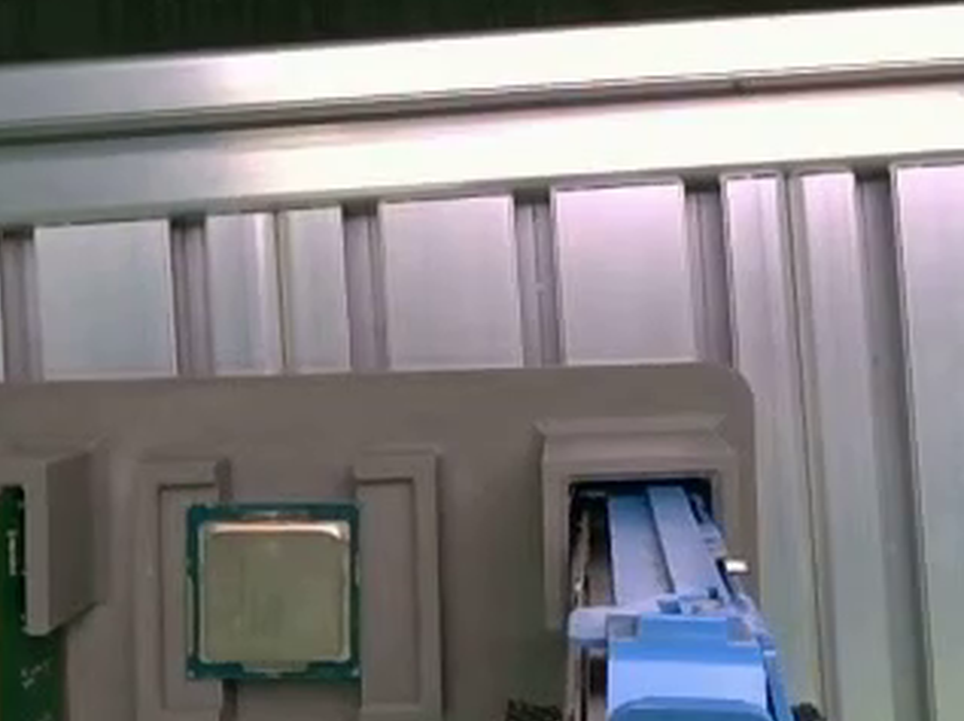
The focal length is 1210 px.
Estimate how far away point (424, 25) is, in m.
1.08
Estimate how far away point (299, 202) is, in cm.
28.0
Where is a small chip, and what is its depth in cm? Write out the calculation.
Position in the image: (272, 570)
Edges: (273, 506), (273, 676)
Apparent size = 676 - 506 = 170 px
Real size ≈ 3.6 cm
Distance from the camera = focal length × real size / apparent size = 1210 × 3.6 / 170 = 25.6 cm
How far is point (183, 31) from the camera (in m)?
1.07
